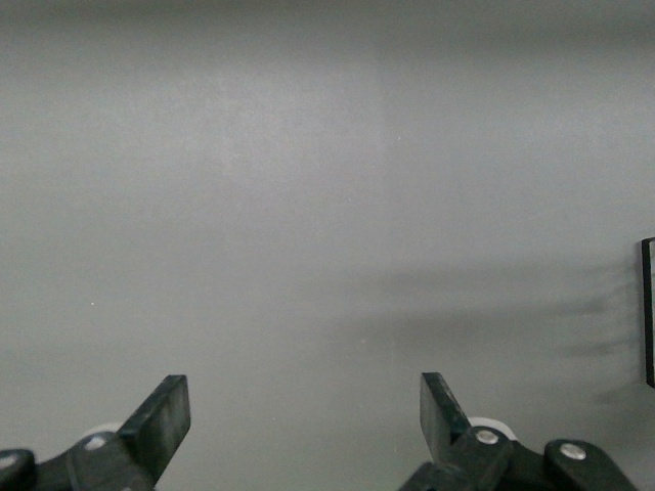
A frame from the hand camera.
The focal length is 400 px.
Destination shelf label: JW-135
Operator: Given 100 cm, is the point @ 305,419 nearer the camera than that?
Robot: yes
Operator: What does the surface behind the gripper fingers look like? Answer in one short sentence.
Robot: It is a plain, smooth grey surface with faint shadows on it.
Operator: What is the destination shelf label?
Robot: JW-135
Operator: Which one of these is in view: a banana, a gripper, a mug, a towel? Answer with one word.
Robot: Gripper
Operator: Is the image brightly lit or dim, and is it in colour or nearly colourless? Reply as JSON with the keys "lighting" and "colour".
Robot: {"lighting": "dim", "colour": "nearly colourless"}
